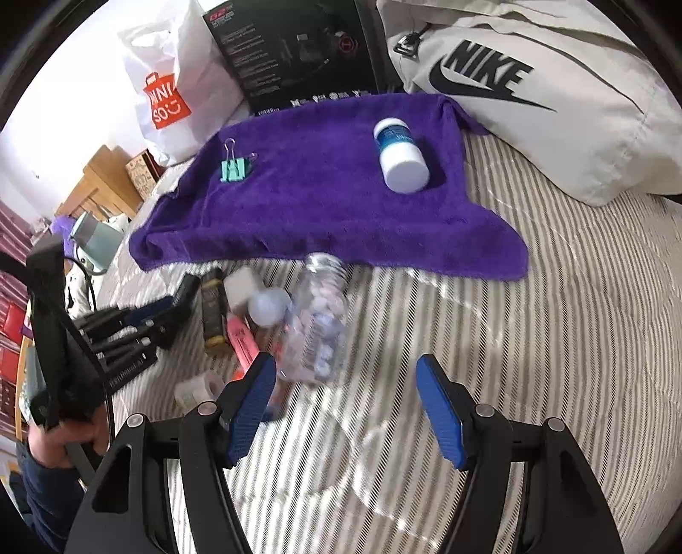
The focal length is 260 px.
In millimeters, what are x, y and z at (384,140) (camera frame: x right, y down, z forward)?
(32, -126, 195)

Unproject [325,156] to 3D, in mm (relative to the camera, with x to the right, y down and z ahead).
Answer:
(-23, -142, 254)

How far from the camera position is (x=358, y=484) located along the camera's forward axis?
123 mm

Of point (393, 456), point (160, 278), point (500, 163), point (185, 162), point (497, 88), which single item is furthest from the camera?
point (185, 162)

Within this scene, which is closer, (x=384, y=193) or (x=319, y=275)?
(x=319, y=275)

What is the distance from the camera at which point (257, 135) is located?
0.301 meters

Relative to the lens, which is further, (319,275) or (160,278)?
(160,278)

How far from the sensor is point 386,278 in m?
0.179

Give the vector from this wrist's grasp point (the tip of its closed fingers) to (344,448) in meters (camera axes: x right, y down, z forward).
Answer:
(-0.003, 0.059, 0.007)

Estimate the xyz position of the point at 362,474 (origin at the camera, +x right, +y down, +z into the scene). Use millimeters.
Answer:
(9, 108, 126)

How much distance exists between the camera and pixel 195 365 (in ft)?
0.617

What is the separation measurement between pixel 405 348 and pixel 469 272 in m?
0.065

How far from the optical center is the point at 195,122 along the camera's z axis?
30.2 centimetres

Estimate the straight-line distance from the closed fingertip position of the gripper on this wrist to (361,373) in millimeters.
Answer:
31

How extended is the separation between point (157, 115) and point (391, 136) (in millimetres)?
383

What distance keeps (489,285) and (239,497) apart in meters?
0.229

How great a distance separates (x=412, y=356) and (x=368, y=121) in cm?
26.1

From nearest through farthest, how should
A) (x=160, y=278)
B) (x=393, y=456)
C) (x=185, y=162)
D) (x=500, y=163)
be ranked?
(x=393, y=456) < (x=500, y=163) < (x=160, y=278) < (x=185, y=162)

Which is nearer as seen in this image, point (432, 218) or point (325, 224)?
point (325, 224)

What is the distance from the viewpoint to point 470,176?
0.203 m

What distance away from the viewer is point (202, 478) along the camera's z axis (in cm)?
4.4

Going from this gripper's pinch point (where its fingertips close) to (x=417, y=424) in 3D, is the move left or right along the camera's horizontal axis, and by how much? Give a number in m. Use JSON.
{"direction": "right", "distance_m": 0.039}

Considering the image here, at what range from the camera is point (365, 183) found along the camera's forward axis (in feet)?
0.721

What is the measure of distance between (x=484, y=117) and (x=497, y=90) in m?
0.039

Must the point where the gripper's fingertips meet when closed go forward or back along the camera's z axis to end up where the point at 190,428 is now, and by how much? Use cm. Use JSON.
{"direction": "back", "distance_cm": 6.8}

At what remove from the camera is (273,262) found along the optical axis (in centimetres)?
21.2

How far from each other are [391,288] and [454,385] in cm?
9.7
